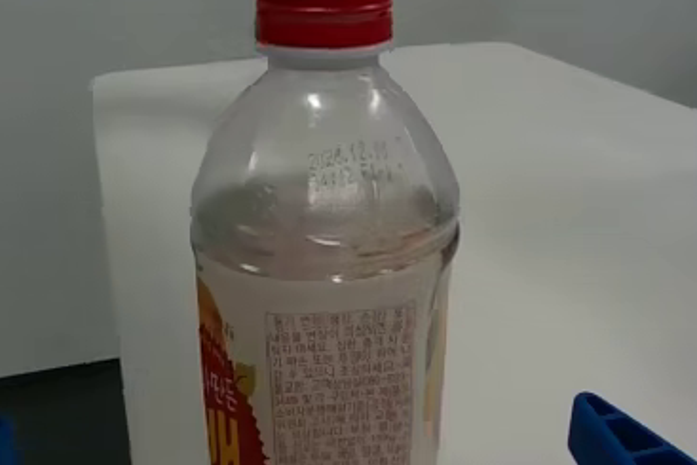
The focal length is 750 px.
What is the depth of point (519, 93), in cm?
82.6
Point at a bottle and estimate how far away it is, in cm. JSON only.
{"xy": [323, 359], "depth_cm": 17.2}
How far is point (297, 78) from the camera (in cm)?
16.7
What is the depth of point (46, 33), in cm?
137.1
